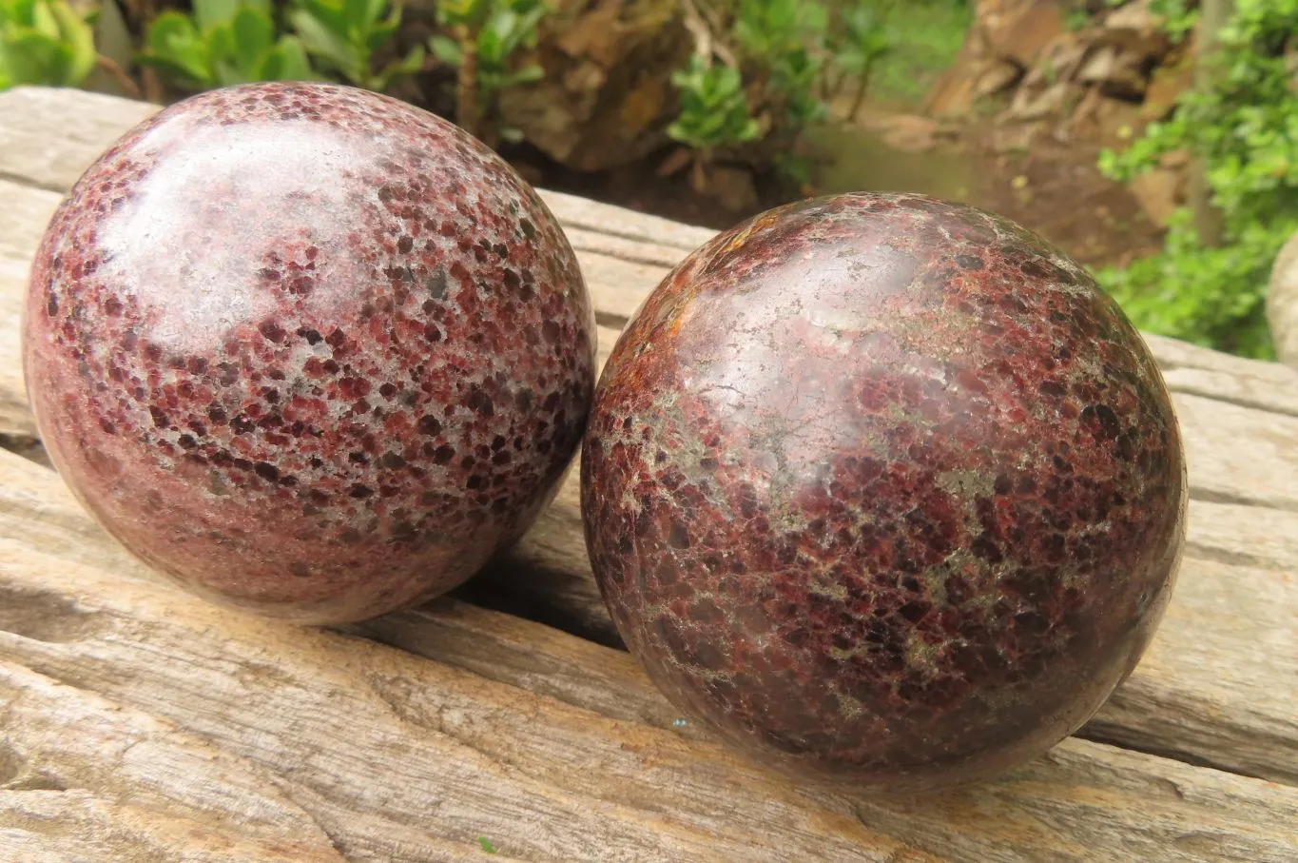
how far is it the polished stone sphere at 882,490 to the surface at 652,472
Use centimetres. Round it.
About 4 centimetres.
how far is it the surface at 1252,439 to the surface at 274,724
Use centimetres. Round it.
About 25 centimetres.
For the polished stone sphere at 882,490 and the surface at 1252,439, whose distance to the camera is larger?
The surface at 1252,439 is the more distant one.
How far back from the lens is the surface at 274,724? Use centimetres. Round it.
Approximately 30 centimetres.
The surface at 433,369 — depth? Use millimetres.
I'd estimate 274 millimetres.
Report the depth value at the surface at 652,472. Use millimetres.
The depth is 271 millimetres.
